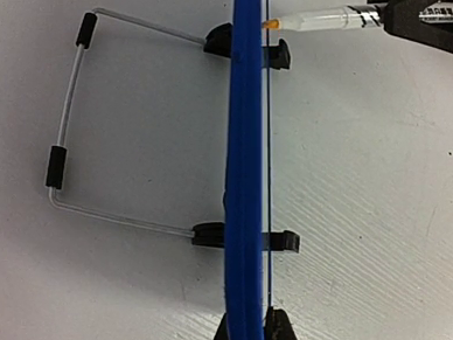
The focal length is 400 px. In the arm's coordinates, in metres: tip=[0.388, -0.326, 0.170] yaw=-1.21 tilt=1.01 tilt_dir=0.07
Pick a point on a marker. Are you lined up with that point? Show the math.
Marker: at (360, 16)
Spot straight below the gripper: (152, 317)
Error right in the image ≈ 0.043 m
Error up in the image ≈ 0.114 m
Image right, in the arm's axes = (cos(yaw), sin(yaw)) = (cos(-1.21), sin(-1.21)) = (0.353, -0.936)
Image up, in the arm's axes = (-sin(yaw), cos(yaw)) = (0.936, 0.353)
Move = error right * image right + error up * image up = 0.043 * (0.353, -0.936) + 0.114 * (0.936, 0.353) = (0.122, 0.000) m
Goal = tip + move = (0.388, -0.326) + (0.122, 0.000) = (0.510, -0.326) m
Length of the move = sqrt(0.122^2 + 0.000^2) = 0.122 m
Lined up (within 0.02 m)? 0.122 >= 0.02, so no
